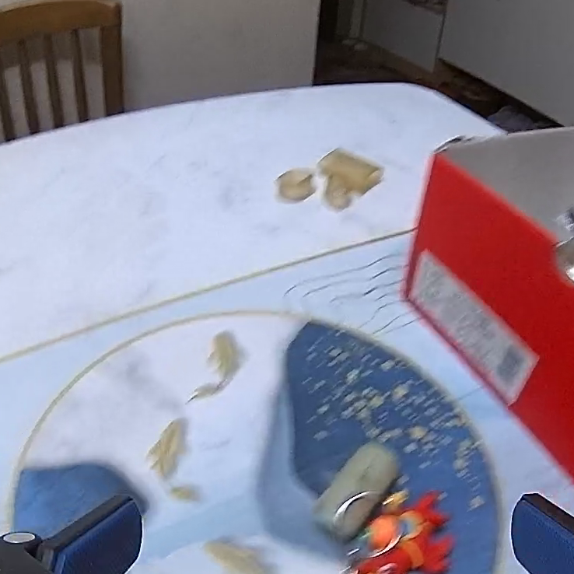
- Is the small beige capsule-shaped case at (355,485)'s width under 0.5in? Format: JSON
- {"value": false}
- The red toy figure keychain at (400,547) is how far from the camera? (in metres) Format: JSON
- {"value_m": 0.252}
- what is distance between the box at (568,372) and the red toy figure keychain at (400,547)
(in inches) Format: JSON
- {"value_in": 4.8}
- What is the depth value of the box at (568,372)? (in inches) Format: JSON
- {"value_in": 10.9}
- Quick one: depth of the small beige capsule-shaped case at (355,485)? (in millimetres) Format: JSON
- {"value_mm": 268}
